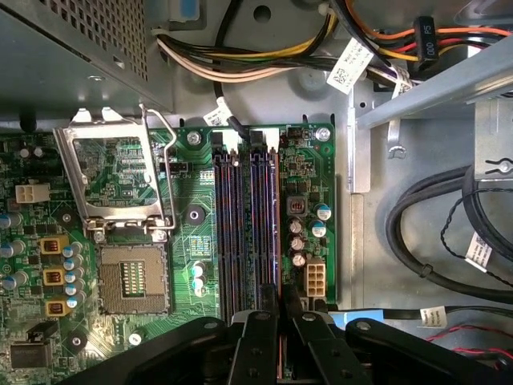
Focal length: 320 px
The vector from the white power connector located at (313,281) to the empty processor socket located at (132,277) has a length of 105mm.
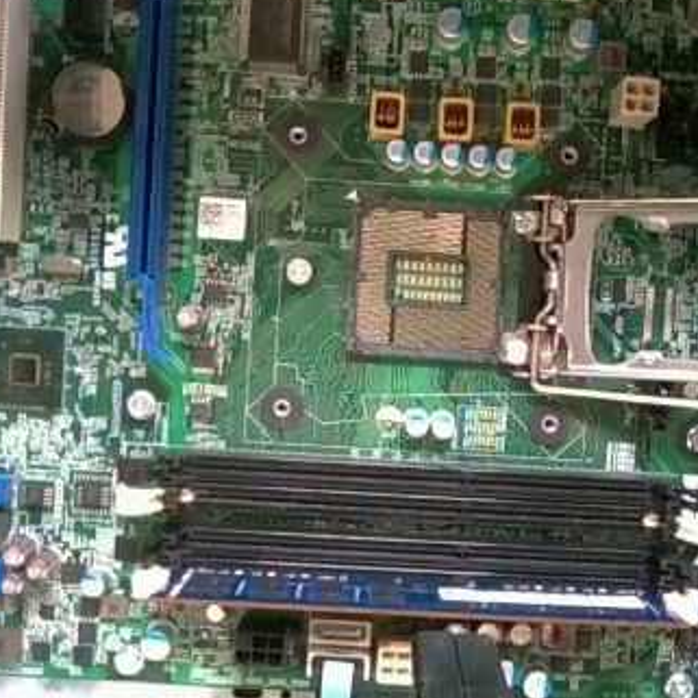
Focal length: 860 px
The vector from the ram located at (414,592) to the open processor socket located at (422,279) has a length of 86mm.
